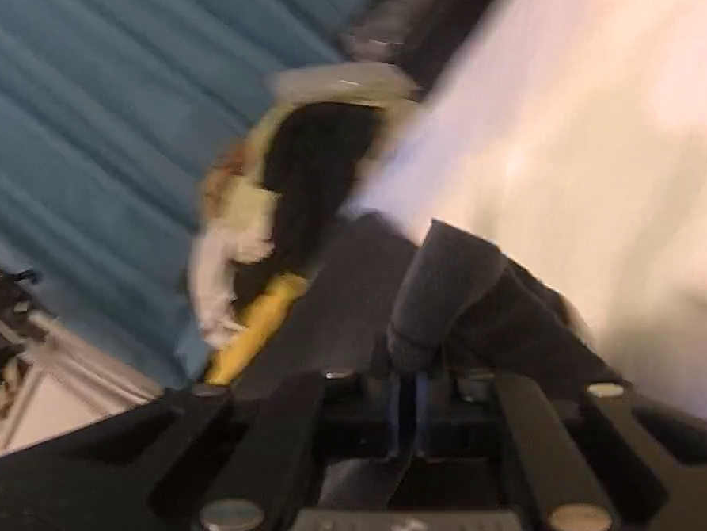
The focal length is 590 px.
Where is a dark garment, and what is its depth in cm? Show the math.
Location: (316, 150)
Opposite edges: (244, 305), (340, 103)
Apparent size = √((340 − 244)² + (305 − 103)²) = 224 px
True size ≈ 50.4 cm
Distance = focal length × true size ÷ apparent size = 590 × 50.4 ÷ 224 = 132.8 cm
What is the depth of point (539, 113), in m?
0.476
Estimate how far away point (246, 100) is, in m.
1.636
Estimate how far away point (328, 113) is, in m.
1.282
